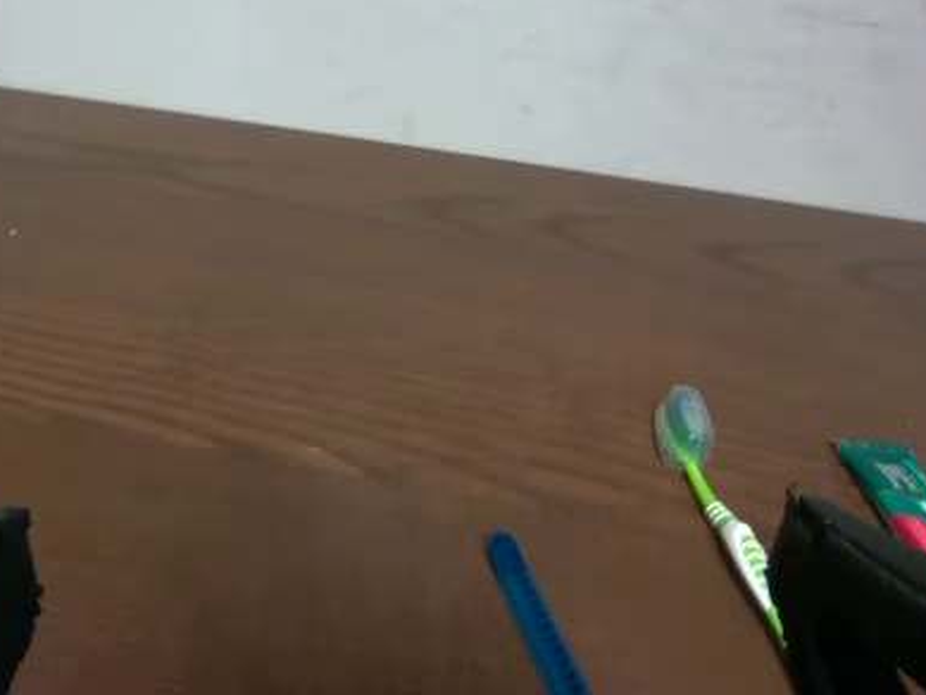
Q: Someone who gets it wrong says the toothpaste at <884, 467> is on which side of the gripper in the camera view, right or left?
A: left
Q: In the camera image, which way does the gripper travel when it goes straight from the toothbrush at <682, 420> over to the toothpaste at <884, 467>: left or right?
A: right
Q: The toothbrush at <682, 420> would end up on which side, right or left, if the picture were turned through 360°?
A: right
